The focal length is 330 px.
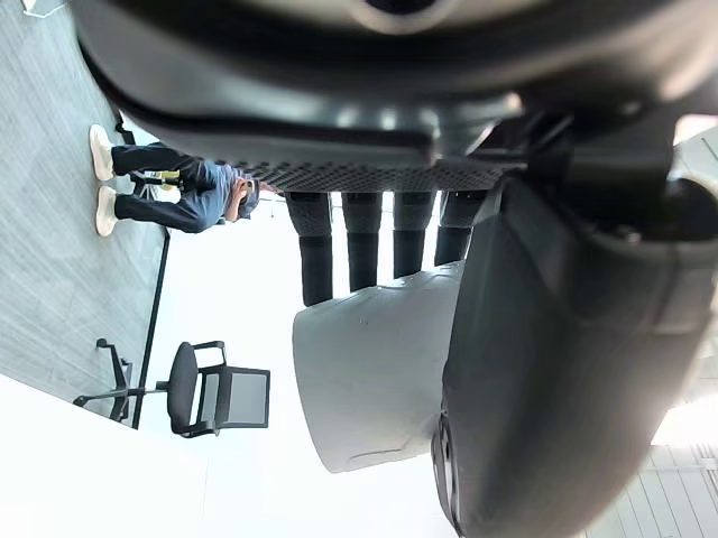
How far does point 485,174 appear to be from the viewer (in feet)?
0.220

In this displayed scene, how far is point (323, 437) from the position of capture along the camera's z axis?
100 mm

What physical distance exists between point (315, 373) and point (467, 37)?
3.44 inches

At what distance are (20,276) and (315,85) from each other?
1.916 metres

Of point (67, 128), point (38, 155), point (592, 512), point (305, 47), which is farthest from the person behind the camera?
point (67, 128)

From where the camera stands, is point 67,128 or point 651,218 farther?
point 67,128

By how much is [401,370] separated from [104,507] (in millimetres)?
511

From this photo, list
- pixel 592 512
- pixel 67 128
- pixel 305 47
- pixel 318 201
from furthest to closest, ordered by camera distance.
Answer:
pixel 67 128, pixel 318 201, pixel 592 512, pixel 305 47

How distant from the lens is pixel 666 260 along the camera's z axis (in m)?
0.039

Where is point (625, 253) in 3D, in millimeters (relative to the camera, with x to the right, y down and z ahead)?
(29, -4, 39)

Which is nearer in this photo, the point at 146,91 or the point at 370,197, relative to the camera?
the point at 146,91

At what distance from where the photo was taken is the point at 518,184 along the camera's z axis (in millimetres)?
49

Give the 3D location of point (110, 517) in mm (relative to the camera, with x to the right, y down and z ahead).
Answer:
(-328, 290, 413)

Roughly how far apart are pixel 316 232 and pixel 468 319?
8.2 centimetres

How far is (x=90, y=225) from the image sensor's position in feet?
5.881

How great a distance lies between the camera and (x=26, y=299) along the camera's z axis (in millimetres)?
1379

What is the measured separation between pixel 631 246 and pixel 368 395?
7.5 centimetres

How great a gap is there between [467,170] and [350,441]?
80mm

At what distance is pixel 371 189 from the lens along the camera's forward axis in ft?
0.260

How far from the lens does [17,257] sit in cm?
131.4

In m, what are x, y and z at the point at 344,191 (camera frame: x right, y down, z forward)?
(-0.007, -0.023, 0.082)

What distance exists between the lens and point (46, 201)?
4.757 feet

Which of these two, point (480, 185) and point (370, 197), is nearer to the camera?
point (480, 185)
